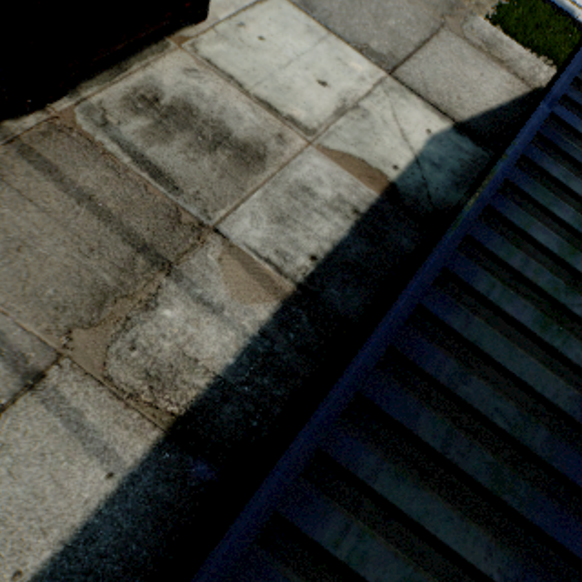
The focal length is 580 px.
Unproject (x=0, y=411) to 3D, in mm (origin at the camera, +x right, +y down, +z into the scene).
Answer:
(-2279, 975, 4872)

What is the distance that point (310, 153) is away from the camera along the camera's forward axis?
723 centimetres

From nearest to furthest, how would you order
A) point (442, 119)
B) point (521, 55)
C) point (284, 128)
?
point (284, 128) < point (442, 119) < point (521, 55)

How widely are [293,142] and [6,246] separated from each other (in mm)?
3395

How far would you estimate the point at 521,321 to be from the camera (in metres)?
2.86

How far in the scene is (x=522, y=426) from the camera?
2539 millimetres

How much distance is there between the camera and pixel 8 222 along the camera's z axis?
577cm

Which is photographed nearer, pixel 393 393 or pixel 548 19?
pixel 393 393

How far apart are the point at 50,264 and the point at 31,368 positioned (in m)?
1.04

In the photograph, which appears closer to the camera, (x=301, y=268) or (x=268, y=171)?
(x=301, y=268)

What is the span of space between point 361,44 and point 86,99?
13.3ft

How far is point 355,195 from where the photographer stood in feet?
23.2

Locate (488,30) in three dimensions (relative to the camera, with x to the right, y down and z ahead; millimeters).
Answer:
(3413, -4455, 9848)

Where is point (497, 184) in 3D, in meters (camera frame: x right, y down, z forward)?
(1.17, -0.59, 3.18)

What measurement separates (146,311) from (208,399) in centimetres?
103

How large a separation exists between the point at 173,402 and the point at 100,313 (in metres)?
1.08

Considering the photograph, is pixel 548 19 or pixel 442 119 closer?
pixel 442 119

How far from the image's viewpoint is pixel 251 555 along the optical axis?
2012mm

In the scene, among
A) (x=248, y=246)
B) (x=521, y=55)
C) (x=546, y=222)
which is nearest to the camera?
(x=546, y=222)

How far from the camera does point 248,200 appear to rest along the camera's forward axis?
6.61 meters

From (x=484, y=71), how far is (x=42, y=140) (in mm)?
6597

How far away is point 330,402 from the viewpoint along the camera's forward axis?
2258 millimetres

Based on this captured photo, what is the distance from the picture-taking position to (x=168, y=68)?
7.37 m
